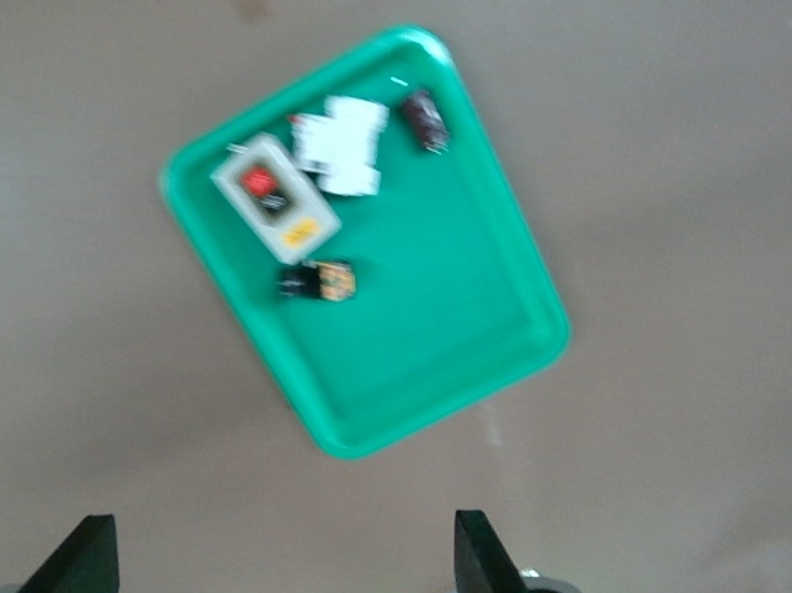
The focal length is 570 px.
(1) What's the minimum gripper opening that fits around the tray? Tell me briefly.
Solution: The span of the tray from edge to edge is 26.5 cm.
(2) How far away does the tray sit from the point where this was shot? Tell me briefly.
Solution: Measured from the camera, the tray is 55.0 cm away.
